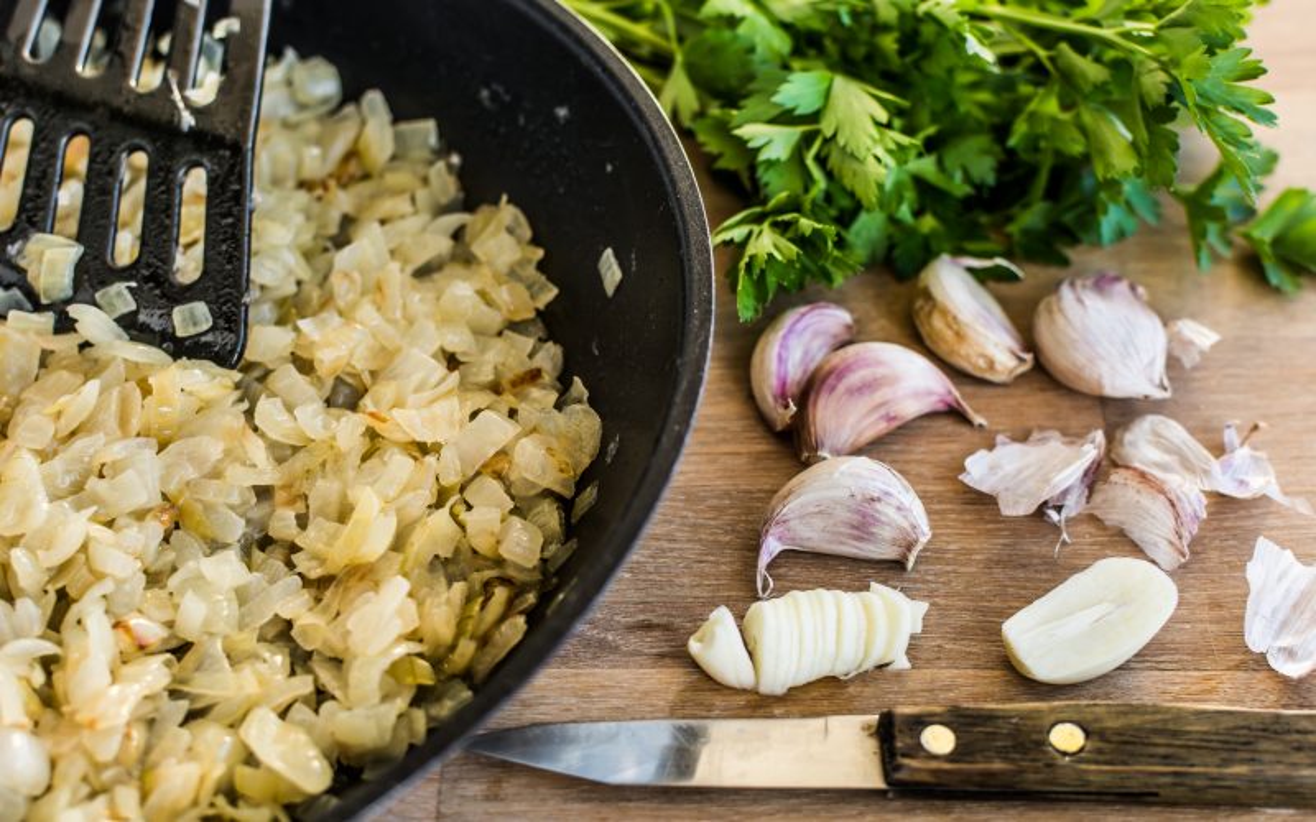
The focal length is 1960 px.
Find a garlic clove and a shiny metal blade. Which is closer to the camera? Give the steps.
Garlic clove: at (871, 398), depth ≈ 36.6 cm
Shiny metal blade: at (701, 752), depth ≈ 31.6 cm
Compare the depths: 31.6 < 36.6
Closer to the camera: shiny metal blade
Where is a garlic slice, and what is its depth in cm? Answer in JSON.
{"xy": [1091, 622], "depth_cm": 33.6}
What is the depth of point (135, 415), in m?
0.334
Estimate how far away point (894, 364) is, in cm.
37.1
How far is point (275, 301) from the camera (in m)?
0.365
